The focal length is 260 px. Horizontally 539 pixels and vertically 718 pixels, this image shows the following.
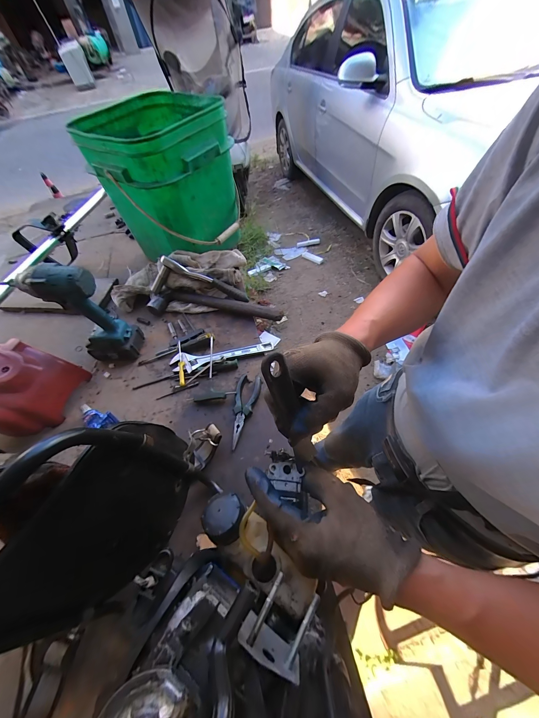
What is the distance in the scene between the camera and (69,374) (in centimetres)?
57.3

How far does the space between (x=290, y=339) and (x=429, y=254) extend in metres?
1.305

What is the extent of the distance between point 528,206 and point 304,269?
6.506ft

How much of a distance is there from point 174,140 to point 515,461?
2.469ft

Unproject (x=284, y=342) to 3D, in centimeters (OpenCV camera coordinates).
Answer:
(9.7, -10.4, 164.6)

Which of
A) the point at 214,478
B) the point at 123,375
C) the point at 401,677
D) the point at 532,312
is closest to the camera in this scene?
the point at 532,312

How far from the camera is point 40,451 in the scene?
0.184 meters

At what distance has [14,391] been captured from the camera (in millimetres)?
500

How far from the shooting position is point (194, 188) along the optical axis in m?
0.638

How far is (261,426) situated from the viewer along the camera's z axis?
521 millimetres

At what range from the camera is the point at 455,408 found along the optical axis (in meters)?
0.260

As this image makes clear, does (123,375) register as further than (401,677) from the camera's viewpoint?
No

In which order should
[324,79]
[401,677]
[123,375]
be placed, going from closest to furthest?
[123,375] → [401,677] → [324,79]

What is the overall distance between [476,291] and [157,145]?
637 millimetres

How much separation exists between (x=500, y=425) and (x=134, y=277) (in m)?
0.852

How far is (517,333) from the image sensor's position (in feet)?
0.706

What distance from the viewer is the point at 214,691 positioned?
137 millimetres

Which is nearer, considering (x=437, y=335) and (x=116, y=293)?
(x=437, y=335)

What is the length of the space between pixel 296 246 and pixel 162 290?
1.834 meters

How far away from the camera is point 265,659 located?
16.3cm

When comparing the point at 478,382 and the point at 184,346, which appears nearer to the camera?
the point at 478,382

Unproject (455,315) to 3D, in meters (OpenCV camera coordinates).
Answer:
(0.221, -0.051, 0.305)

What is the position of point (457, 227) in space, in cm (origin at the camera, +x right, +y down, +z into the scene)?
(21.4, -15.0, 29.3)
